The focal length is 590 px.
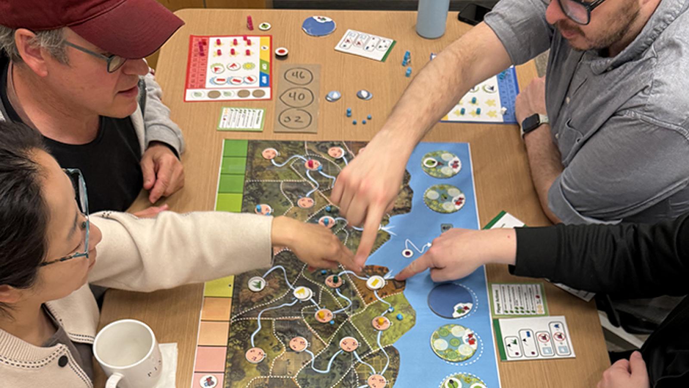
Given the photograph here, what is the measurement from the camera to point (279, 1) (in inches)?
137

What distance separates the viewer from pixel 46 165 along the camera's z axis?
941mm

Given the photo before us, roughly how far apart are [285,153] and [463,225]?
487 millimetres

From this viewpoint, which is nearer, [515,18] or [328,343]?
[328,343]

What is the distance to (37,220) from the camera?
2.91 ft

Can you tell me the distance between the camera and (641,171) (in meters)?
1.24

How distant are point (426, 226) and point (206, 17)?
102 centimetres

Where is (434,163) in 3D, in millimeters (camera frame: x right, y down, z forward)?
(232, -80, 1540)

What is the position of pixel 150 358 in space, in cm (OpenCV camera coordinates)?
(-35, 30, 108)

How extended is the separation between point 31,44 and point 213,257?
0.55m

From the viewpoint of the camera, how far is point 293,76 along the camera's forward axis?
5.66ft

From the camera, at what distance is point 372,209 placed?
119cm

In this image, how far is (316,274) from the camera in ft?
4.39

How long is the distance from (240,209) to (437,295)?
50cm

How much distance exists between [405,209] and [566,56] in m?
0.56

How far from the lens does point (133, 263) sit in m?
1.22

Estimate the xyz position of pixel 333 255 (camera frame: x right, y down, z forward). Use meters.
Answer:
(-0.02, 0.13, 1.27)

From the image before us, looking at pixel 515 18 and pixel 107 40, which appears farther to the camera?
pixel 515 18

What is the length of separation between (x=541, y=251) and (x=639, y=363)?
11.2 inches

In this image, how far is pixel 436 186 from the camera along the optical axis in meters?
1.49
